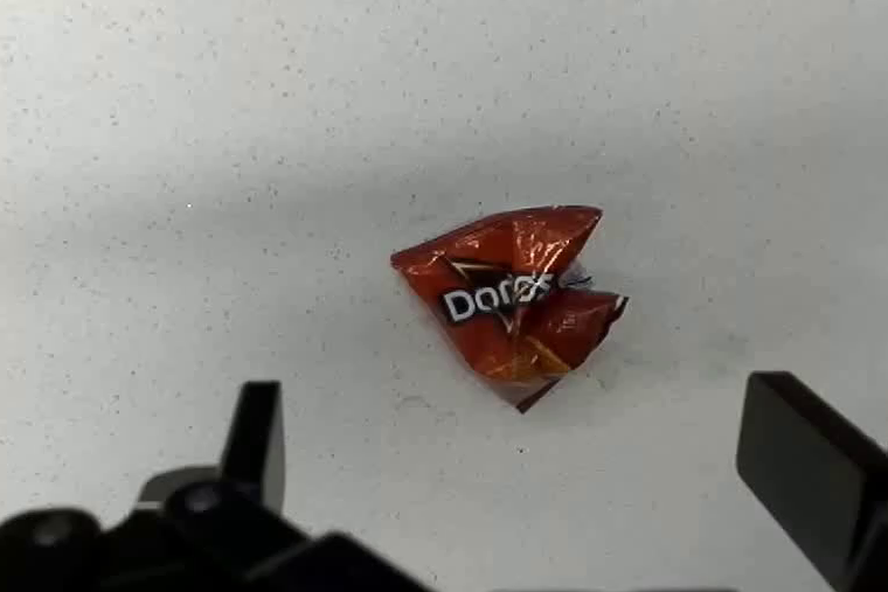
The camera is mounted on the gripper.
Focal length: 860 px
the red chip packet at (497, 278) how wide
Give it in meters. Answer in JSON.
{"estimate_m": 0.117}
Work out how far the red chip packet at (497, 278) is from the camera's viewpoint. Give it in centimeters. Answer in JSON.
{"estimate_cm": 52.1}
